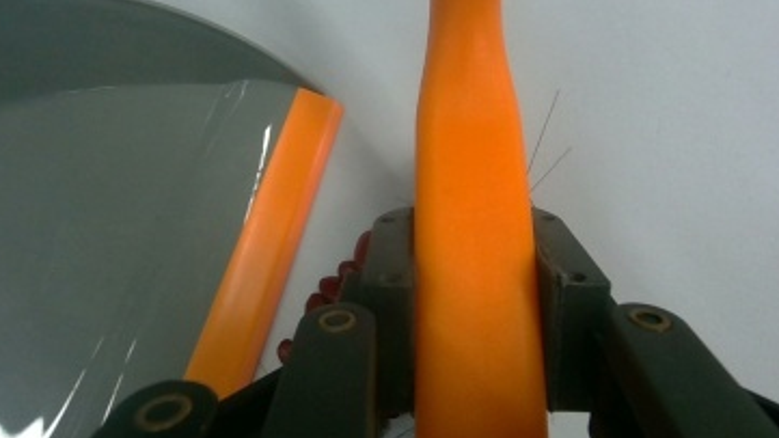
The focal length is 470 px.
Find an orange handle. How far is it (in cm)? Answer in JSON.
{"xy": [482, 400], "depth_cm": 7.6}
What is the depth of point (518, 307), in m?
0.082
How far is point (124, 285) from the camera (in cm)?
14.4
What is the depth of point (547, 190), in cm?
16.7
